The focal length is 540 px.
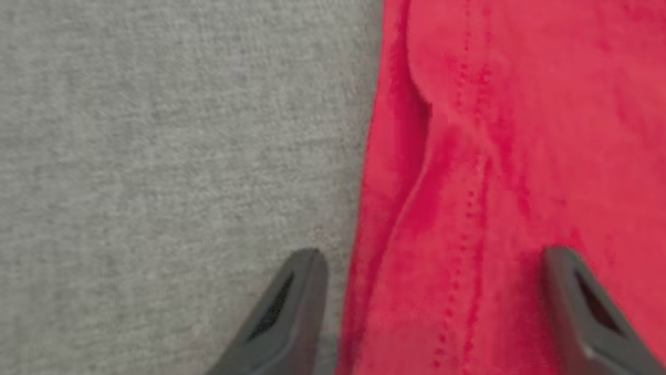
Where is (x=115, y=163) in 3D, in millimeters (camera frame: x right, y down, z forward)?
(-40, -5, 114)

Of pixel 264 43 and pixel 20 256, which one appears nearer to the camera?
pixel 20 256

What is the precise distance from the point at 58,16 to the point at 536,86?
103 mm

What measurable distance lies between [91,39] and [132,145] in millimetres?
28

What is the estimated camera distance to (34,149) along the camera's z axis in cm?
11.4

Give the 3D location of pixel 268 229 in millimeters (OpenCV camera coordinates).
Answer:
(-12, 8, 109)

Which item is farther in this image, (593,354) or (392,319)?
(392,319)

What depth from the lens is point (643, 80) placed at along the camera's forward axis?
116 mm

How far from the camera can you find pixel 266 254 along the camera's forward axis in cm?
10.7

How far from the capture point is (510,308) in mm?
97

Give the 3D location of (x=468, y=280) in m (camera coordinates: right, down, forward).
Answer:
(0.025, 0.017, 0.099)

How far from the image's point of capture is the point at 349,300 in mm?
102

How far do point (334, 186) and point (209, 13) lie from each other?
1.98 inches

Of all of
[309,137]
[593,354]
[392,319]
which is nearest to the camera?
[593,354]

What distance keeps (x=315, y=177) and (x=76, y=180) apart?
0.04m

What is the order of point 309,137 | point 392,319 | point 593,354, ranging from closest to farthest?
point 593,354 → point 392,319 → point 309,137

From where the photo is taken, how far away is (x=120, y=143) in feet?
0.38

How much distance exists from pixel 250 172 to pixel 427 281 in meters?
0.04

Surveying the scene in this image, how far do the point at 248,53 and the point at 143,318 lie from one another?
5.9cm

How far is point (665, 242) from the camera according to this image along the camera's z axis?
0.10 metres

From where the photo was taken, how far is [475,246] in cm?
10.2

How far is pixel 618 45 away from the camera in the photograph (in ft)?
0.39

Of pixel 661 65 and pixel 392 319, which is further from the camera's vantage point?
pixel 661 65
